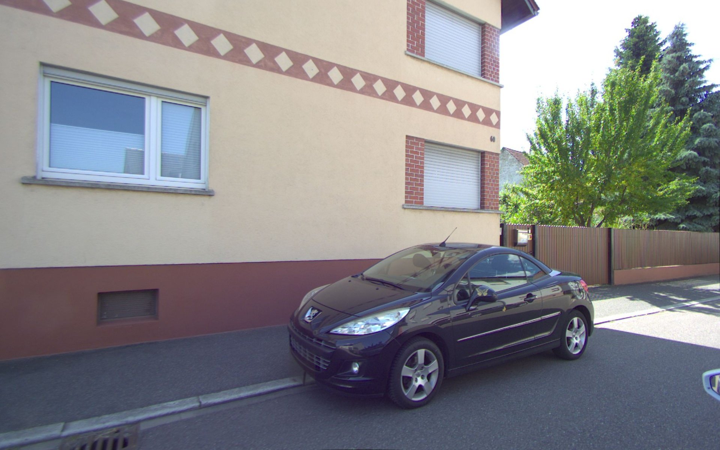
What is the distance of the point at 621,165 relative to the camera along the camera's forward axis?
11.4 metres

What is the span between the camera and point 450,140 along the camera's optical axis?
25.4ft

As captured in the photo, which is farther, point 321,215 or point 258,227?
point 321,215

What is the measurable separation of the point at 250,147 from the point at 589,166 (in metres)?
11.4

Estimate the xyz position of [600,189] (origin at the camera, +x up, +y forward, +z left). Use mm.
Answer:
(1240, 12573, -8092)

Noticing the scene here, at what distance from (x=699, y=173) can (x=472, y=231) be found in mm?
13383

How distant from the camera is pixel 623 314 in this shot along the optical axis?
7.11 meters

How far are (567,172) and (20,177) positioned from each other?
44.1 ft

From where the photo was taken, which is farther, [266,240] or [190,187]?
[266,240]

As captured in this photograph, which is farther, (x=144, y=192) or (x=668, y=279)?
(x=668, y=279)

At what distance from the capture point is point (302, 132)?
5890 mm

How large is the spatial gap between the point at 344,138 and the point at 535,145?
10.7 m

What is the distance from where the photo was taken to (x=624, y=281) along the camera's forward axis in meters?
11.3

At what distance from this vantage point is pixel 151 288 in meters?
4.91

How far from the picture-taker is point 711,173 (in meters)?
15.9

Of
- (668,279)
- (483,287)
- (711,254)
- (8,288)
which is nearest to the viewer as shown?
(483,287)

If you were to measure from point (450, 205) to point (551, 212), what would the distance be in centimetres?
691

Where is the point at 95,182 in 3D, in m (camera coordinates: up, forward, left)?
(0.52, 4.41, 3.19)

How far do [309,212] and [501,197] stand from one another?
28.0 m

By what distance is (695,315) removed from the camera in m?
7.16

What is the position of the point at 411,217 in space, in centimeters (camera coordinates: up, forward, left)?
(19, 713, -93)

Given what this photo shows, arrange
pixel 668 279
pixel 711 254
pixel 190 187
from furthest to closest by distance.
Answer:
pixel 711 254
pixel 668 279
pixel 190 187

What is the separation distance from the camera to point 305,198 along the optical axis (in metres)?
5.93
